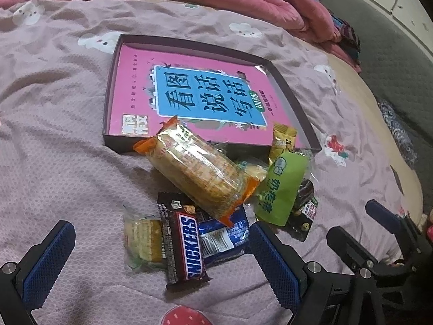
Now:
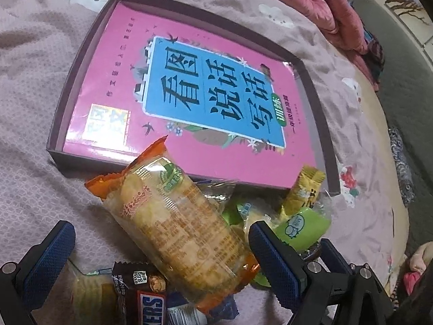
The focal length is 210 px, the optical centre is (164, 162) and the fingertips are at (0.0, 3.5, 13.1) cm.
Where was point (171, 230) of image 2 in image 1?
[190, 159]
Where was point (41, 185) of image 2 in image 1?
[98, 161]
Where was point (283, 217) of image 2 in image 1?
[270, 164]
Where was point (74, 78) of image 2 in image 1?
[109, 97]
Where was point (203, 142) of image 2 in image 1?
[202, 129]
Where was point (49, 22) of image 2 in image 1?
[76, 62]
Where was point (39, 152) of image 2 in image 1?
[95, 141]
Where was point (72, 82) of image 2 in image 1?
[108, 99]
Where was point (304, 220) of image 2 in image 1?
[285, 160]
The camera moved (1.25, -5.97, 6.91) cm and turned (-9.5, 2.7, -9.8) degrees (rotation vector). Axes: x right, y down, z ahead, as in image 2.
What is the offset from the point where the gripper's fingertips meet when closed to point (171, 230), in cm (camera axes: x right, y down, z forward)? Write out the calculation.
Same point in image 1: (190, 159)
Lens distortion: small
Without the rotation = (190, 159) rotated by (9.5, -2.7, 9.8) degrees = (183, 128)
Parallax in y = 128 − 230 = -102 px
Pixels from centre = 128 − 162 = -34 px
Depth = (focal length × move down − pixels from centre × move ahead) / parallax = (210 × (-5.97) − (-34) × 6.91) / (-102) = (-1253.7 − (-234.94)) / (-102) = -1018.76 / (-102) = 10.0 cm
Right of the camera ≈ 0.4 cm
Down from the camera ≈ 3.4 cm
Offset = (right, down, depth) − fingertips = (0.4, 3.4, 10.0) − (0.0, 3.5, 13.1) = (0.4, -0.1, -3.1) cm
Between the fingers? maybe
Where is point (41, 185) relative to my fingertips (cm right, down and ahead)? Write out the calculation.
Same point in image 1: (98, 161)
Lens distortion: noticeable, but triangulation still works here
Without the rotation = (98, 161) rotated by (9.5, -2.7, 9.8) degrees = (90, 113)
Parallax in y = 113 − 185 = -72 px
Pixels from centre = 113 − 162 = -49 px
Depth = (focal length × move down − pixels from centre × move ahead) / parallax = (210 × (-5.97) − (-49) × 6.91) / (-72) = (-1253.7 − (-338.59)) / (-72) = -915.11 / (-72) = 12.7 cm
Right of the camera ≈ -8.5 cm
Down from the camera ≈ 1.5 cm
Offset = (right, down, depth) − fingertips = (-8.5, 1.5, 12.7) − (0.0, 3.5, 13.1) = (-8.5, -2.0, -0.4) cm
Between the fingers? no
